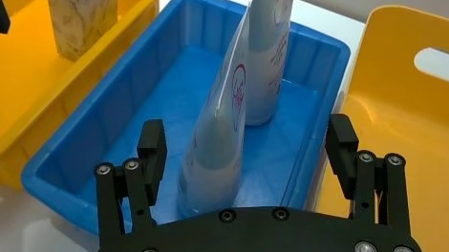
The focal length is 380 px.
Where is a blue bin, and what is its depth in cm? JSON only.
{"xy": [116, 115], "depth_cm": 32.1}
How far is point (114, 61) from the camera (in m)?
0.35
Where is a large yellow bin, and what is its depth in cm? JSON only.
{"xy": [440, 138], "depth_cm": 38.0}
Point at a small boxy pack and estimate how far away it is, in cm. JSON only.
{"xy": [82, 0], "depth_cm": 32.4}
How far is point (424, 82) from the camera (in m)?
0.36
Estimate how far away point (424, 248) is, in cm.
31.2
